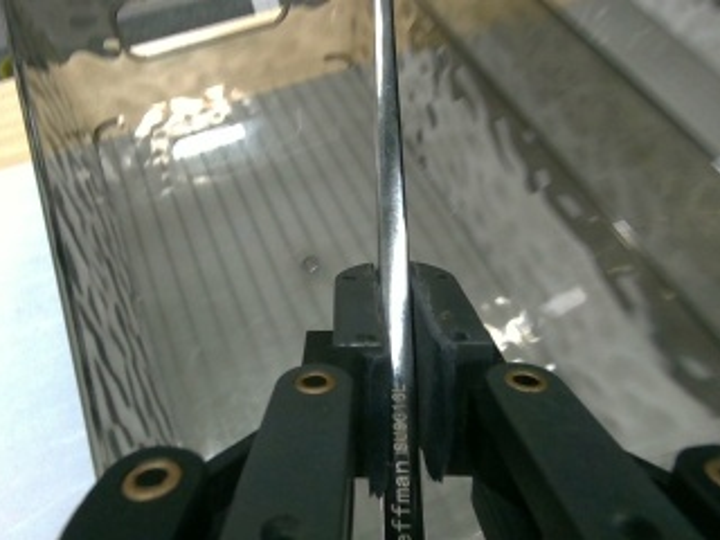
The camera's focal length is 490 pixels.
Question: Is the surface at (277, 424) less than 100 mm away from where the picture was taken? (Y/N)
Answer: Y

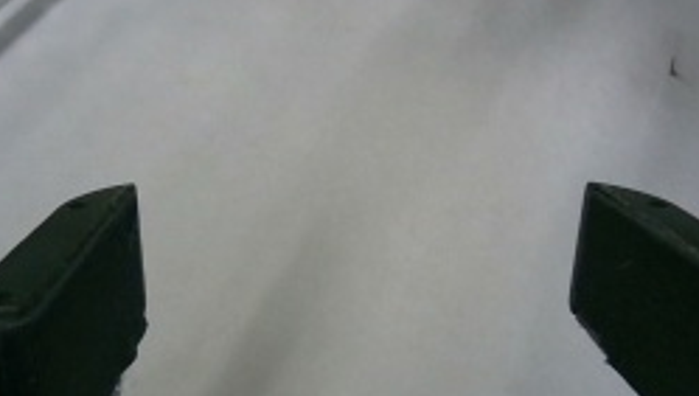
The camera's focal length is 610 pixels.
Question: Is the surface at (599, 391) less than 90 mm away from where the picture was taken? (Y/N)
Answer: N

